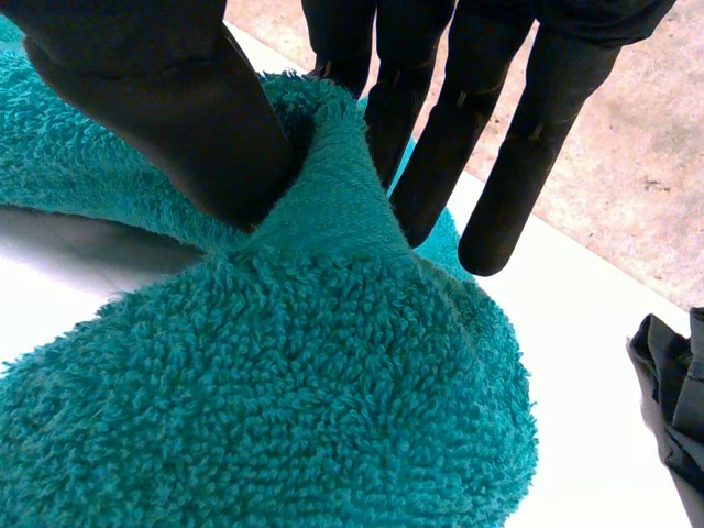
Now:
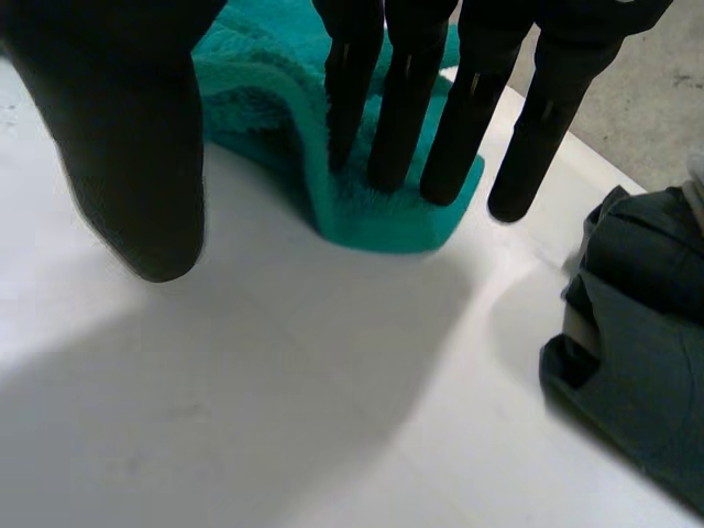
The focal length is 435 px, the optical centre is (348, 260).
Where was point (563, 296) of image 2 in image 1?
[662, 461]
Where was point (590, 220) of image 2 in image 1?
[631, 348]
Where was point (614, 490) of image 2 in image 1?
out of view
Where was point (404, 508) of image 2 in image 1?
out of view
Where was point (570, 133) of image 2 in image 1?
[559, 232]
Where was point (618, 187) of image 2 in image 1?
[652, 316]
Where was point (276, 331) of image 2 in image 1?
out of view
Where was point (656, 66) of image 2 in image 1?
[627, 173]
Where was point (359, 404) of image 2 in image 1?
out of view
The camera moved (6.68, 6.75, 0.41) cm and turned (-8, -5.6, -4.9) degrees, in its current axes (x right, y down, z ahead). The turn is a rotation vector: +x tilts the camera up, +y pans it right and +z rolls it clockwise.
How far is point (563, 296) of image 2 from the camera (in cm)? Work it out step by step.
In image 1: (662, 461)
Lens distortion: small
Without the rotation = (662, 461) rotated by (8, 5.6, 4.9) degrees = (693, 431)
Disparity in y = 431 - 296 = 135 px
Pixels from centre = 431 - 260 = 171 px
Depth = (focal length · move down - pixels from centre · move ahead) / disparity = (435 · 6.75 - 171 · 0.41) / 135 = (2936.25 - 70.11) / 135 = 2866.14 / 135 = 21.2 cm
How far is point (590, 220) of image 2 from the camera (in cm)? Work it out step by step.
In image 1: (631, 348)
Lens distortion: small
Without the rotation = (631, 348) rotated by (8, 5.6, 4.9) degrees = (682, 317)
Disparity in y = 317 - 220 = 97 px
Pixels from centre = 317 - 260 = 57 px
Depth = (focal length · move down - pixels from centre · move ahead) / disparity = (435 · 6.75 - 57 · 0.41) / 97 = (2936.25 - 23.37) / 97 = 2912.88 / 97 = 30.0 cm
